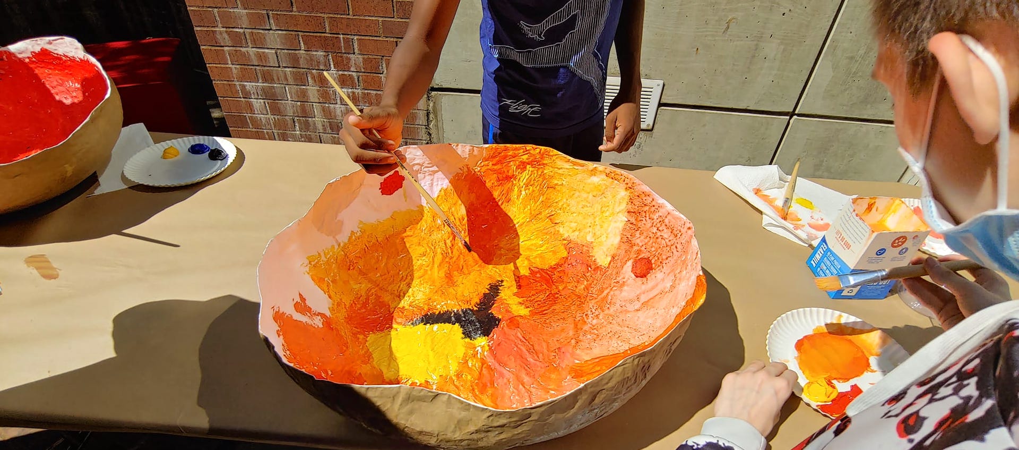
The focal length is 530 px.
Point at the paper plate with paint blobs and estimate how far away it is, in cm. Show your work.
Pixel: (831, 355)
Edge pixels: (767, 338), (890, 371)
Apparent span = sqrt((890 - 767)^2 + (371 - 338)^2) = 127 px
Real span: about 18.5 cm
Distance from the camera = focal length * real span / apparent span = 530 * 18.5 / 127 = 77.2 cm
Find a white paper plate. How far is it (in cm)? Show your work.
Pixel: (806, 327)
Edge pixels: (767, 332), (897, 365)
Apparent span = sqrt((897 - 767)^2 + (365 - 332)^2) = 134 px
Real span: about 20.1 cm
Distance from the camera = focal length * real span / apparent span = 530 * 20.1 / 134 = 79.5 cm
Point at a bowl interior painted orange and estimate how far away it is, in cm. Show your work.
Pixel: (504, 293)
Edge pixels: (272, 317), (697, 247)
Apparent span = sqrt((697 - 272)^2 + (317 - 247)^2) = 431 px
Real span: about 74.3 cm
Distance from the camera = focal length * real span / apparent span = 530 * 74.3 / 431 = 91.4 cm
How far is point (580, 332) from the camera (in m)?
0.885
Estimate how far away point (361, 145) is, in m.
0.826
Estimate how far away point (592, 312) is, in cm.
90.9
